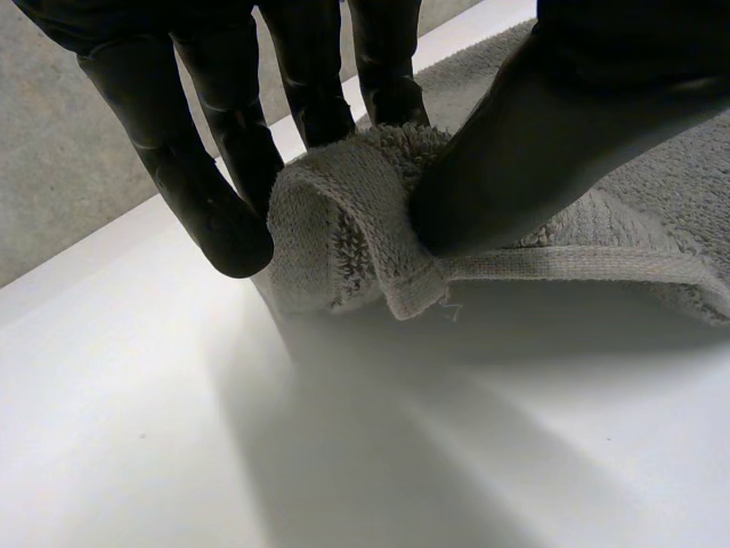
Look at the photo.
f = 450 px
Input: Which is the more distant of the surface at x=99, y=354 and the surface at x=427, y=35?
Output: the surface at x=427, y=35
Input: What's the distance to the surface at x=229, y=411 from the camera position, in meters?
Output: roughly 0.209 metres
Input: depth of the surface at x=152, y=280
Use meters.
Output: roughly 0.366 metres
